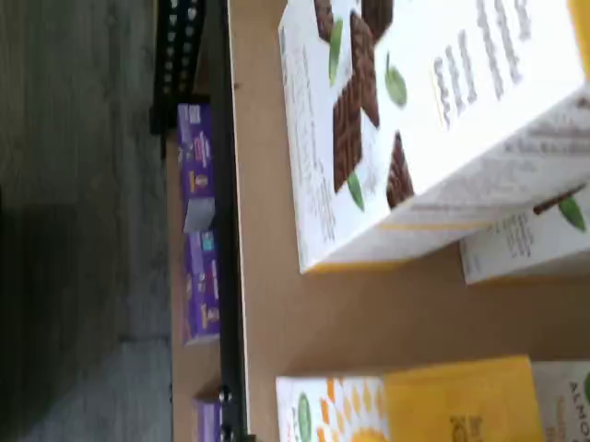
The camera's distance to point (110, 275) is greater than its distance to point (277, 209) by 67.3 cm.
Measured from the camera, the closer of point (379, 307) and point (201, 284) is point (379, 307).
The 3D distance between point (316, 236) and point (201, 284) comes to 49.2 cm.
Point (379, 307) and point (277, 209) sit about 7.4 cm from each other.
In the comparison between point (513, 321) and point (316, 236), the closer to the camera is point (316, 236).
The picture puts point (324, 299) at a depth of 28.4 cm.
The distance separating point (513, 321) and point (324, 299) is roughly 10.9 cm.
